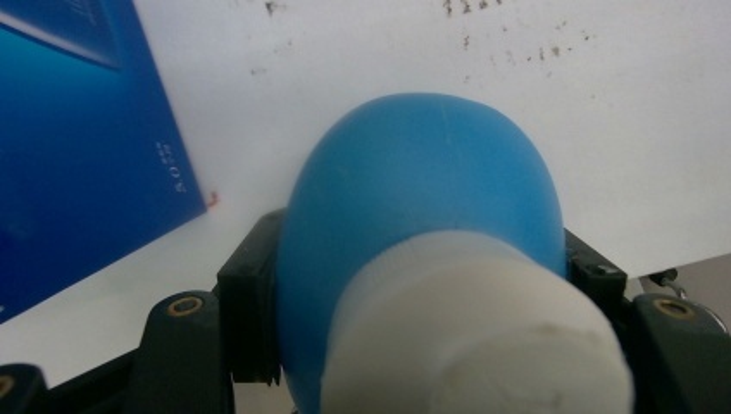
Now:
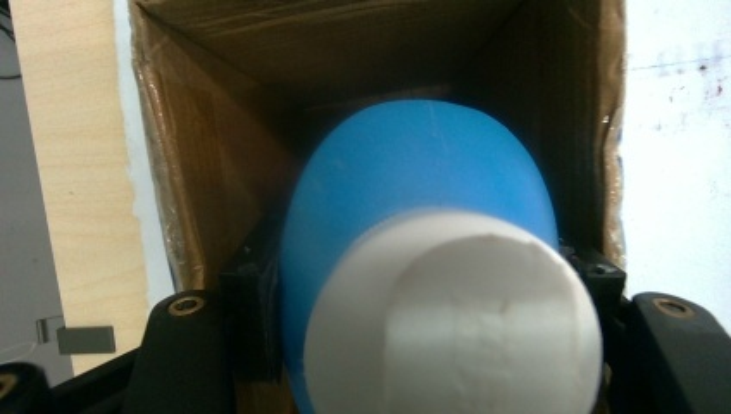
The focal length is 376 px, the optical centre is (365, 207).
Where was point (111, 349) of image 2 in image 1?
out of view
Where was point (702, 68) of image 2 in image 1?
out of view
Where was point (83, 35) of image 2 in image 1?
out of view
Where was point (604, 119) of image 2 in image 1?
out of view
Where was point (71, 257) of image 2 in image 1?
out of view
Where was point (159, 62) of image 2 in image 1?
out of view
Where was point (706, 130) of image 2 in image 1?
out of view
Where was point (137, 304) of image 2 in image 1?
out of view
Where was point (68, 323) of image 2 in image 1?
out of view
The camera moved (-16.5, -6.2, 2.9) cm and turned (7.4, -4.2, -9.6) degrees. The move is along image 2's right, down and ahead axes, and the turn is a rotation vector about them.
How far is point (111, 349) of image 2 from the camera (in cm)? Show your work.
Same point in image 1: out of view, so can't triangulate
Depth: about 28.5 cm
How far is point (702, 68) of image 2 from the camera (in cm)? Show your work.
Same point in image 1: out of view, so can't triangulate
Depth: about 22.6 cm
